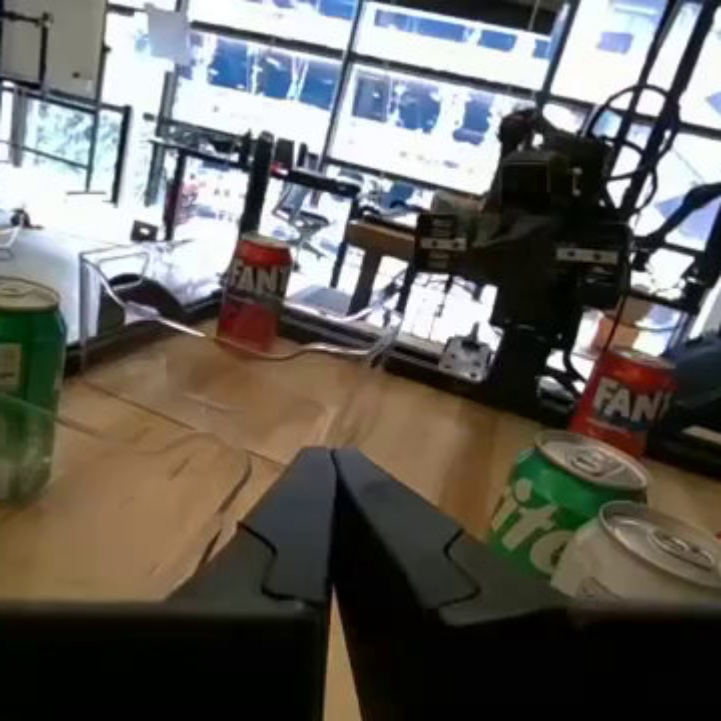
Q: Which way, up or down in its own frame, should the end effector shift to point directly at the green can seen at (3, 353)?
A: In the gripper's frame, the vertical direction toward the green can seen at (3, 353) is down.
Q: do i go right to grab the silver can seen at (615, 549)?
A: Yes
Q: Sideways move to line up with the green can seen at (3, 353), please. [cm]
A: It's 14.4 centimetres left.
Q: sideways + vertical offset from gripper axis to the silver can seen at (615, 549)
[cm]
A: The gripper should go 13.5 centimetres right and 10.9 centimetres down.
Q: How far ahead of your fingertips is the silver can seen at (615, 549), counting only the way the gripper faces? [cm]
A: About 13.2 centimetres, forward only.
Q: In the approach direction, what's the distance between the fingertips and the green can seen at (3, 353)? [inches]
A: Something like 8.2 inches.
